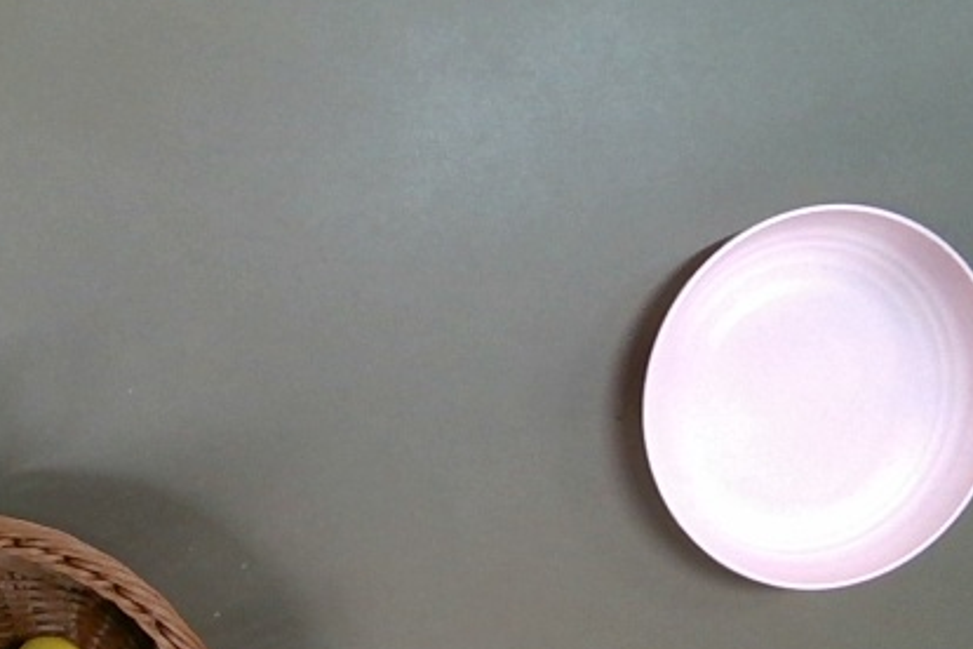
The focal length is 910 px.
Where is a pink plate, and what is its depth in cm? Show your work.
Pixel: (823, 384)
Opposite edges: (824, 208), (824, 586)
Size in pixels = 586 − 208 = 378 px
Real size ≈ 19.7 cm
Depth = focal length × real size ÷ size in pixels = 910 × 19.7 ÷ 378 = 47.4 cm
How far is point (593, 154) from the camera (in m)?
0.46
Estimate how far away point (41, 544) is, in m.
0.39
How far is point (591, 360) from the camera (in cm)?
46.9
